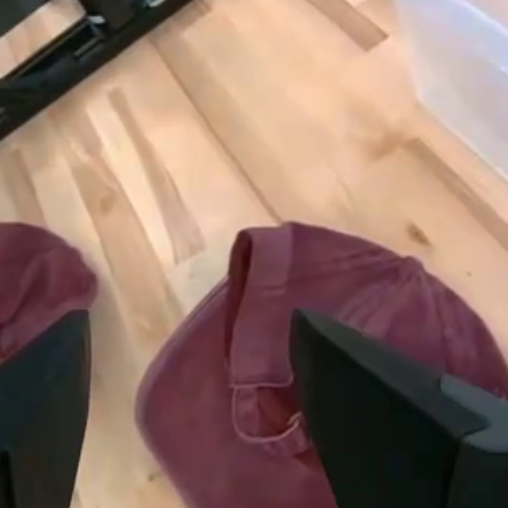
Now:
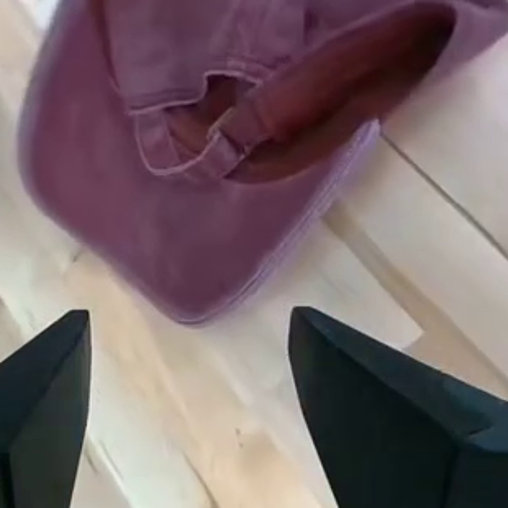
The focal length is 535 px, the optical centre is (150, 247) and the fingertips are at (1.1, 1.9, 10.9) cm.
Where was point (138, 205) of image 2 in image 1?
[219, 457]
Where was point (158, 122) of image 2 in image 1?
[250, 396]
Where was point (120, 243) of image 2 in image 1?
[194, 482]
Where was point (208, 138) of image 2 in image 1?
[290, 424]
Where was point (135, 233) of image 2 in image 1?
[210, 478]
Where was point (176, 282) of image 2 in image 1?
out of view
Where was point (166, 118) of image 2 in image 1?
[257, 395]
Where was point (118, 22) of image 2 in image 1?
[242, 323]
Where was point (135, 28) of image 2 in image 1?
[252, 330]
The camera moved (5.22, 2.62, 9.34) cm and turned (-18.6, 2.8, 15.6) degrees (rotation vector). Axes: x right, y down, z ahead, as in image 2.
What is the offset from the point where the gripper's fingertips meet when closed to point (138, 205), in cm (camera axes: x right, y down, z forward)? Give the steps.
In image 1: (219, 457)
Lens distortion: small
Corrected for the turn = (219, 457) rotated by (18.6, -2.8, -15.6) degrees = (217, 254)
Shift in x = 217 - 138 = 79 px
Pixels from centre = 217 - 150 = 67 px
Depth = (focal length * move right - pixels from centre * move ahead) / shift = (535 * 5.22 - 67 * 9.34) / 79 = (2792.7 - 625.78) / 79 = 2166.92 / 79 = 27.4 cm
Right of the camera = (x - centre x) * depth / focal length = (138 - 150) * 27.4 / 535 = -0.6 cm
Down from the camera = (y - centre y) * depth / focal length = (205 - 247) * 27.4 / 535 = -2.2 cm
Offset = (right, down, depth) - fingertips = (-0.6, -2.2, 27.4) - (1.1, 1.9, 10.9) = (-1.7, -4.1, 16.5) cm
If I closed now, would that point be between the fingertips? no
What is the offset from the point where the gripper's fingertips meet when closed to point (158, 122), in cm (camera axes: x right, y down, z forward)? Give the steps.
In image 1: (250, 396)
Lens distortion: small
Corrected for the turn = (250, 396) rotated by (18.6, -2.8, -15.6) degrees = (233, 193)
Shift in x = 233 - 158 = 75 px
Pixels from centre = 233 - 150 = 83 px
Depth = (focal length * move right - pixels from centre * move ahead) / shift = (535 * 5.22 - 83 * 9.34) / 75 = (2792.7 - 775.22) / 75 = 2017.48 / 75 = 26.9 cm
Right of the camera = (x - centre x) * depth / focal length = (158 - 150) * 26.9 / 535 = 0.4 cm
Down from the camera = (y - centre y) * depth / focal length = (122 - 247) * 26.9 / 535 = -6.3 cm
Offset = (right, down, depth) - fingertips = (0.4, -6.3, 26.9) - (1.1, 1.9, 10.9) = (-0.7, -8.2, 16.0) cm
If I closed now, would that point be between the fingertips? no
